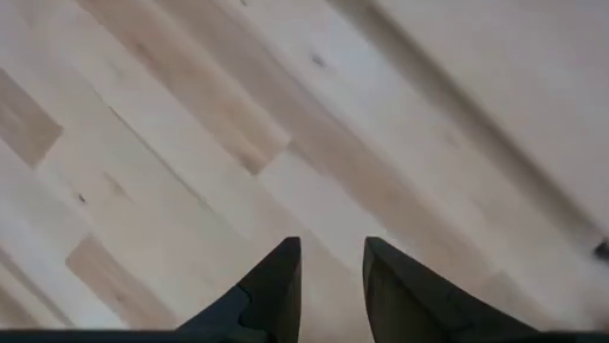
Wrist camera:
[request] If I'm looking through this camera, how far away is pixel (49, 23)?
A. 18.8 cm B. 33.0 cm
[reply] B
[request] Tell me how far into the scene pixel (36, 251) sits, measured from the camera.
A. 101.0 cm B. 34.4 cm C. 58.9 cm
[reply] B
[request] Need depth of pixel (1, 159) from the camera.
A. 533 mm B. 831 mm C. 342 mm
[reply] C
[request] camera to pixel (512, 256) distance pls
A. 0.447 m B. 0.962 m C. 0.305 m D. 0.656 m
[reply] C
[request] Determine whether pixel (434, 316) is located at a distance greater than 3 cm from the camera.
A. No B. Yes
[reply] B
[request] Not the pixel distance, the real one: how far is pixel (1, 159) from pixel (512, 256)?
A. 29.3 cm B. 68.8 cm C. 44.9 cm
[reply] C
